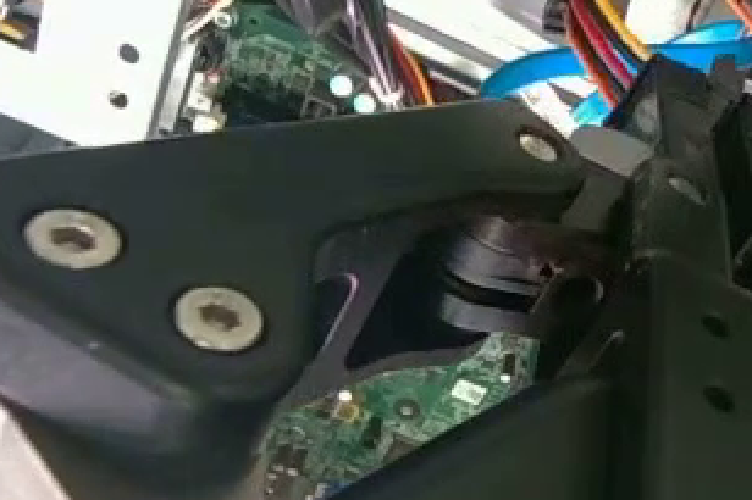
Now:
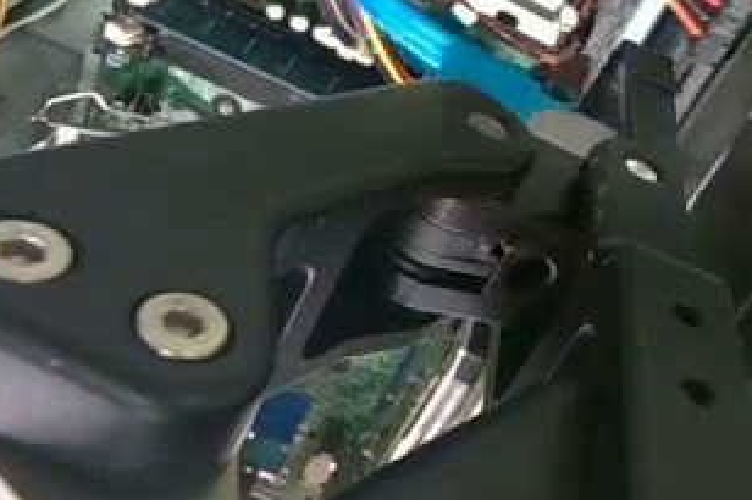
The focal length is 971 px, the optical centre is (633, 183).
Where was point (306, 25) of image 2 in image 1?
hidden
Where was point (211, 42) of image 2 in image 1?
hidden
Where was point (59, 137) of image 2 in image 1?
hidden
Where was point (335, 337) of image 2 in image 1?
on the gripper
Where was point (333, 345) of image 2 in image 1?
on the gripper
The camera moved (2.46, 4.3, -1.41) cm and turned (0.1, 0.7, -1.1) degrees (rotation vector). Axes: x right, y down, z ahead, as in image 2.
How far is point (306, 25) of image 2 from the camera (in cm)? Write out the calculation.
Same point in image 1: hidden, so can't triangulate
Depth: about 34.9 cm
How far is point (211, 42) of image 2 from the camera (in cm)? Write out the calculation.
Same point in image 1: hidden, so can't triangulate
Depth: about 33.4 cm
